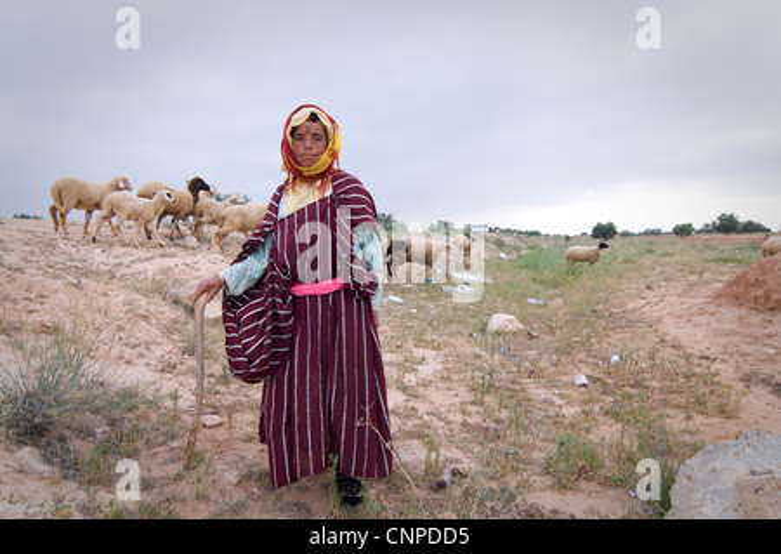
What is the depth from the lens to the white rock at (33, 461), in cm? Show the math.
Edges: (22, 448), (47, 476)
Actual span across the line of sight ~ 18.9 cm
Apparent span = sqrt((47 - 22)**2 + (476 - 448)**2) = 38 px
Focal length ~ 410 px
Distance = focal length * actual span / apparent span = 410 * 18.9 / 38 = 203.9 cm
